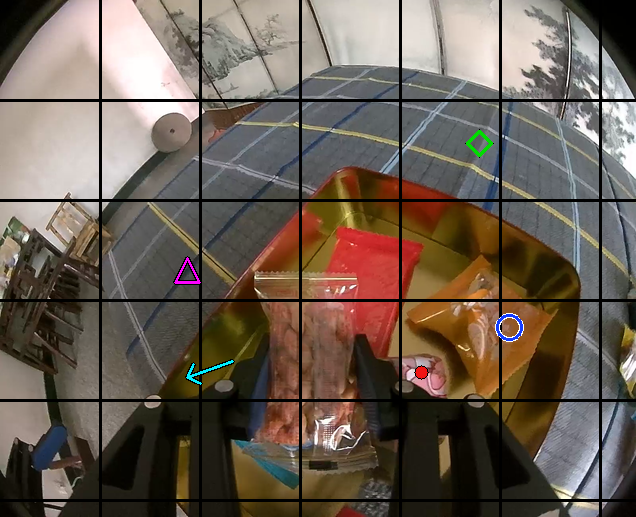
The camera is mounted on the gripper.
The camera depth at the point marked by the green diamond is 8.0 in.
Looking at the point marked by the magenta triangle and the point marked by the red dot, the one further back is the point marked by the magenta triangle.
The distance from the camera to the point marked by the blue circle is 3.9 in.
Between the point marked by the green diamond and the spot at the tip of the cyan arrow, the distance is 13.8 in.
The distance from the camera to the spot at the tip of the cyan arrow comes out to 4.9 in.
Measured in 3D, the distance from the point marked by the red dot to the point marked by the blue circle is 2.3 in.
